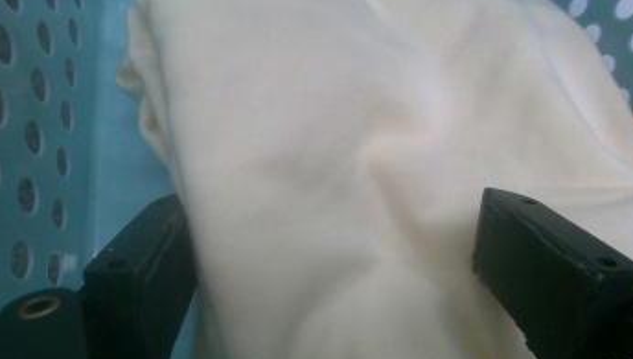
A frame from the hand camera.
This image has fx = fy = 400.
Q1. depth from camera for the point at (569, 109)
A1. roughly 0.108 m

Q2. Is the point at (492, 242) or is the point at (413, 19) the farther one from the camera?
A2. the point at (413, 19)

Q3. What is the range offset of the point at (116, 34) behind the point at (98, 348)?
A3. roughly 0.089 m

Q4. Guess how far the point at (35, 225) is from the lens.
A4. roughly 0.093 m

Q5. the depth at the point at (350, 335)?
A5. roughly 0.082 m

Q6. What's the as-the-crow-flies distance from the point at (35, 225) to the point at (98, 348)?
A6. roughly 0.048 m

